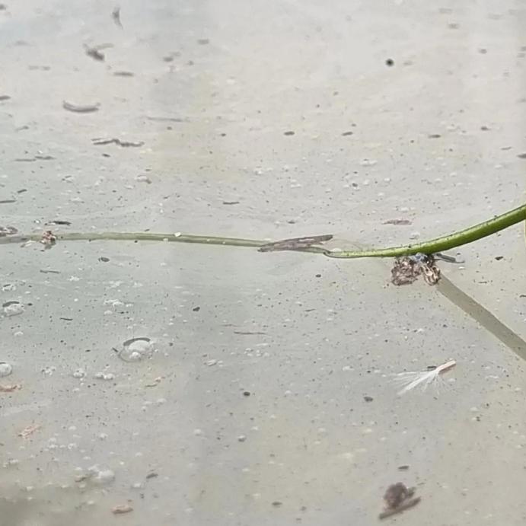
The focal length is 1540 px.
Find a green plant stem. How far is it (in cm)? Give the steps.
Position in the image: (441, 240)
Endpoints: (325, 254), (524, 217)
Size in the image = sqrt((524 - 325)^2 + (254 - 217)^2) = 202 px
Real size ≈ 3.7 cm
Depth = focal length * real size / size in the image = 1540 * 3.7 / 202 = 28.2 cm
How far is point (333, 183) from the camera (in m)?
0.33
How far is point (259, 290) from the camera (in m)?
0.29
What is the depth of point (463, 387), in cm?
26.2
